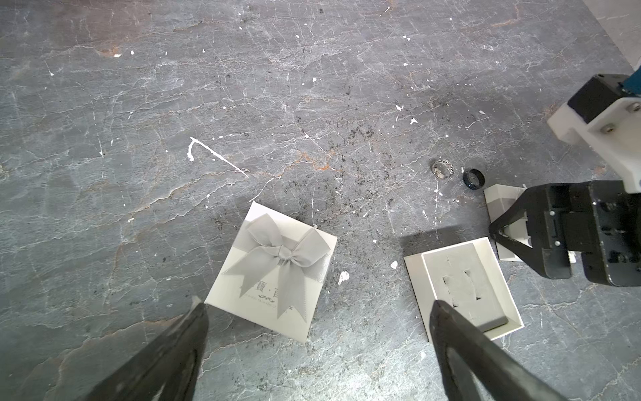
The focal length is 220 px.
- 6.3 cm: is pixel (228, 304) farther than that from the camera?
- yes
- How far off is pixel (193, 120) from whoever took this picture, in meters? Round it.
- roughly 0.23 m
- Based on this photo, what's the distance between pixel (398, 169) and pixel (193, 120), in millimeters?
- roughly 227 mm
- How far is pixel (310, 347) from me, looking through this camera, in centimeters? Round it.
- roughly 18 cm
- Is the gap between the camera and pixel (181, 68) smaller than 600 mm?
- yes
